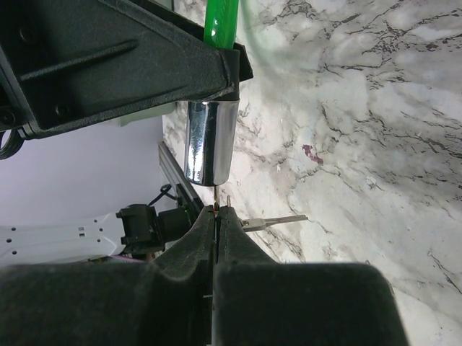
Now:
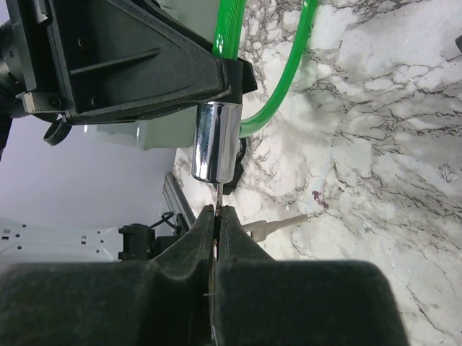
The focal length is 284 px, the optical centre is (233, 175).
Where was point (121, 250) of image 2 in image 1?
[123, 235]
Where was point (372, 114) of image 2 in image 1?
[361, 34]
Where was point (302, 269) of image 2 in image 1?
on the gripper
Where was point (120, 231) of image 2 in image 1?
[117, 215]
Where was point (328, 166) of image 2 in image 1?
[315, 113]
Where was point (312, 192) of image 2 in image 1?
[303, 147]
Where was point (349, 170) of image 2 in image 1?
[342, 114]
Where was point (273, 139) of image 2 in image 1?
[250, 89]
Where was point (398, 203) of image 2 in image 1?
[409, 149]
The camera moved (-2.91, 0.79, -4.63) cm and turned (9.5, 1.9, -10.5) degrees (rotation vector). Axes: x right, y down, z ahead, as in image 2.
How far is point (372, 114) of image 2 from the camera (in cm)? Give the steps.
Same point in image 1: (361, 34)
Lens distortion: small
Corrected for the turn = (361, 34) rotated by (-9.5, -1.9, 10.5) degrees = (361, 112)
Parallax in x = 361 − 372 = -11 px
Pixels from centre = 361 − 233 = 128 px
Depth = (focal length × move right − pixels from centre × move ahead) / parallax = (284 × (-2.91) − 128 × (-4.63)) / (-11) = (-826.44 − (-592.64)) / (-11) = -233.8 / (-11) = 21.3 cm
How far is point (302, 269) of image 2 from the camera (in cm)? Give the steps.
Same point in image 1: it moves with the camera, so can't triangulate
Estimated depth ≈ 3.3 cm
